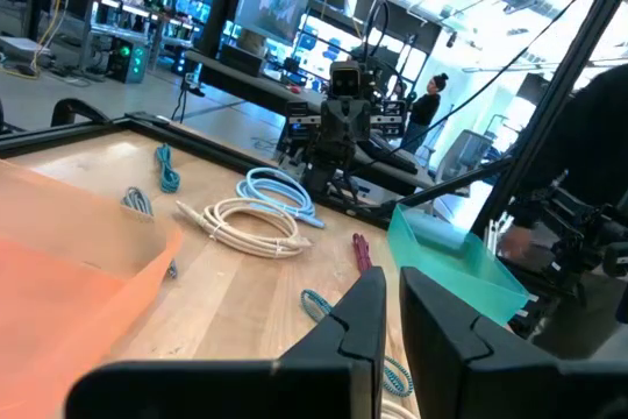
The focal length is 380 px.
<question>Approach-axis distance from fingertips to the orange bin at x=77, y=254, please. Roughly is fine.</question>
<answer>The orange bin at x=77, y=254 is 20 cm ahead.</answer>
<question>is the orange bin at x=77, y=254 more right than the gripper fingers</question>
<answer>nope</answer>
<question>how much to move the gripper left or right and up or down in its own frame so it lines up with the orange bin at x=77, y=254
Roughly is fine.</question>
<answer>It's 26 cm to the left and 9 cm down.</answer>
